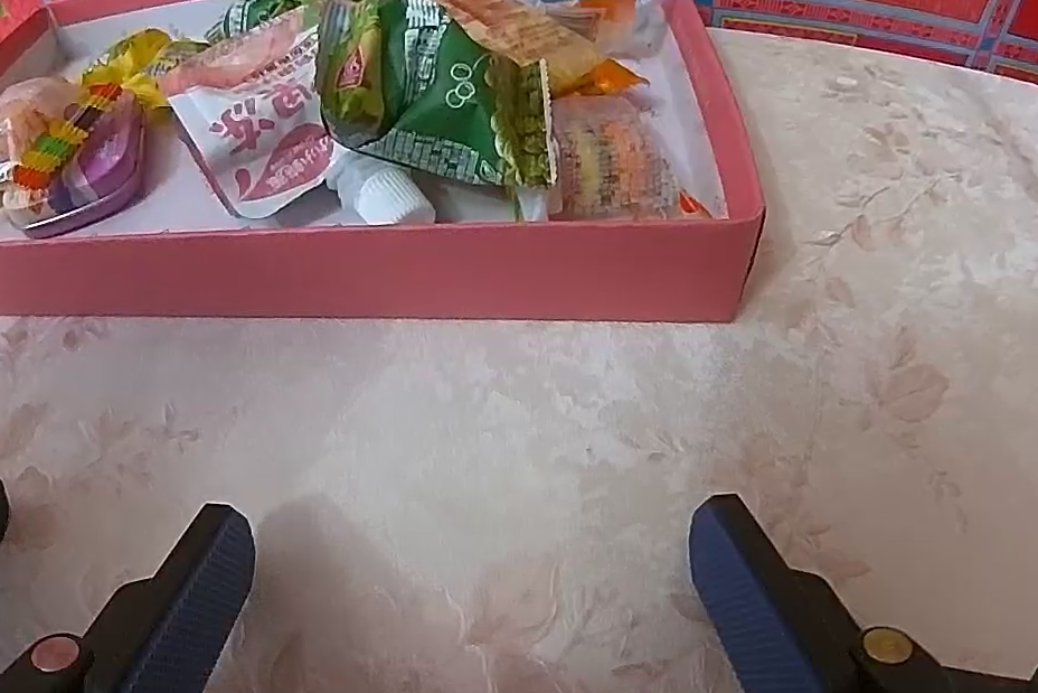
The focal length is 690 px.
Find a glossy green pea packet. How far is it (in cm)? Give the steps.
Location: (413, 93)
Edge pixels: (416, 170), (458, 24)
Span in pixels = sqrt((458 - 416)^2 + (170 - 24)^2) = 152 px
Real span: about 3.6 cm
Depth = focal length * real span / span in pixels = 690 * 3.6 / 152 = 16.3 cm
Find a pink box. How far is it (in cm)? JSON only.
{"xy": [673, 270], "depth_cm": 13.7}
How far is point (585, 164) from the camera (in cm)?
15.9
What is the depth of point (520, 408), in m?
0.14
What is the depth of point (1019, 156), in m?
0.18
